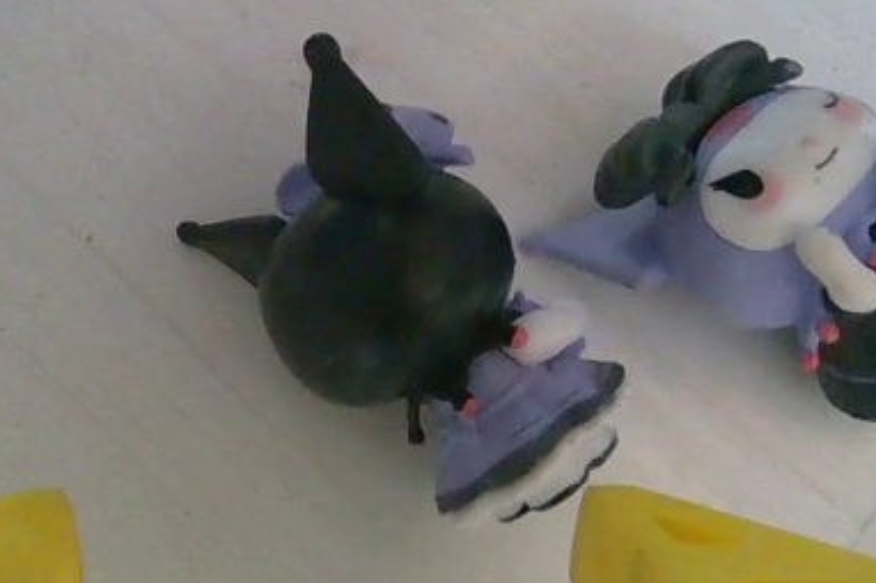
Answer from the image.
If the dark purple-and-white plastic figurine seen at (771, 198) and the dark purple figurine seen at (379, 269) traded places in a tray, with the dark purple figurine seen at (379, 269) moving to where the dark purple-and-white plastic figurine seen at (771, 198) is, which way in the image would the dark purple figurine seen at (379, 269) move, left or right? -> right
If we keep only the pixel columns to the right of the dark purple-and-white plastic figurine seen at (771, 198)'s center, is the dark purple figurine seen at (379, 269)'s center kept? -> no
